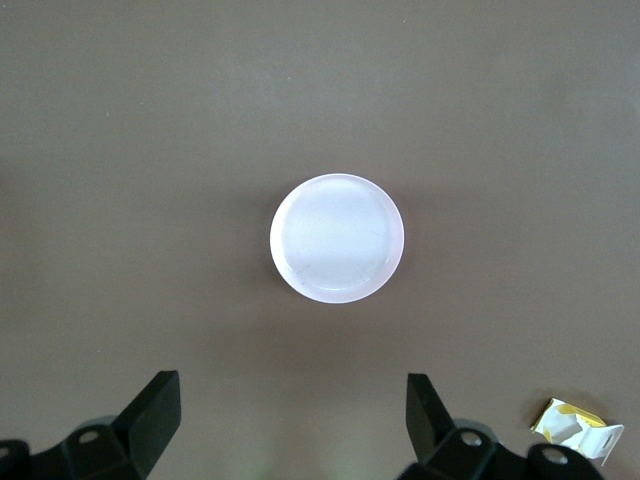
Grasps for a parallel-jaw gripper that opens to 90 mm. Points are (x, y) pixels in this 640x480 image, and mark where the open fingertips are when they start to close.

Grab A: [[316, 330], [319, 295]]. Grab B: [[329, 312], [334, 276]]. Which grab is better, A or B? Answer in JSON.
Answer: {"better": "B", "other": "finger_hits_object"}

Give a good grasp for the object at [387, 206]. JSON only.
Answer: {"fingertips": [[338, 283], [340, 304]]}

